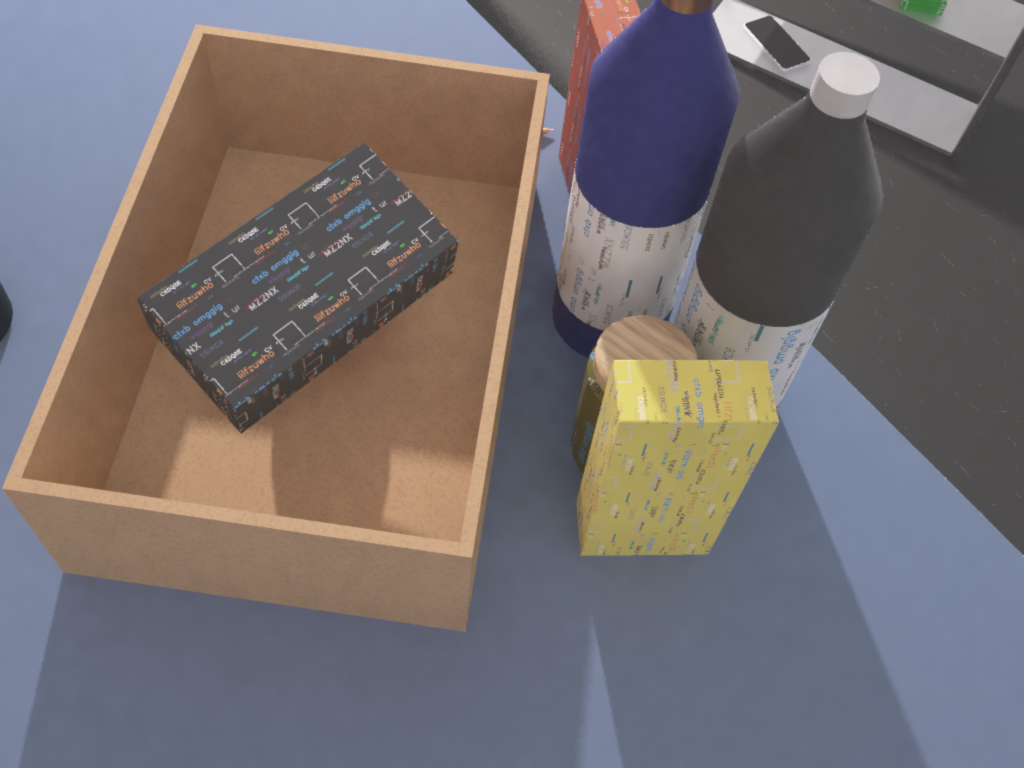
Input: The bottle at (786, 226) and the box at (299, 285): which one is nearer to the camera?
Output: bottle
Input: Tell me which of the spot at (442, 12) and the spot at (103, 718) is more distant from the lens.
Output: spot at (442, 12)
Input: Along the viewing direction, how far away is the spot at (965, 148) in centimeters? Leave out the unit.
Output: 218.7
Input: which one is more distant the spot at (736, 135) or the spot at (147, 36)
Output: spot at (736, 135)
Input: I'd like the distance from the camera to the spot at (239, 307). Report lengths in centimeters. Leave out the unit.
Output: 67.6
